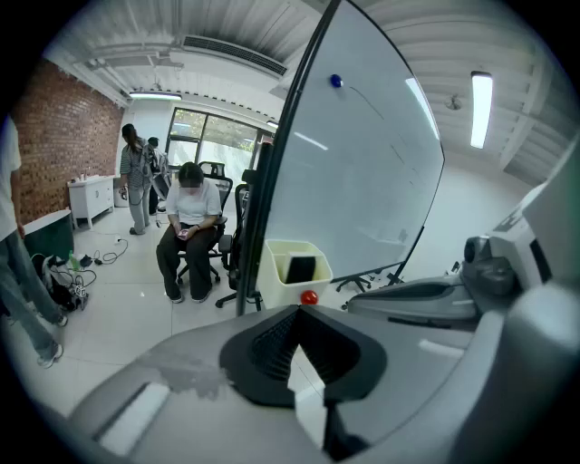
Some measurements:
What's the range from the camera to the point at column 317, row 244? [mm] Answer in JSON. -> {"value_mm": 339}
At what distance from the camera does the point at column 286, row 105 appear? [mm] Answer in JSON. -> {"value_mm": 168}
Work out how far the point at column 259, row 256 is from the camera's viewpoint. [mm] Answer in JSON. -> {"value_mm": 252}
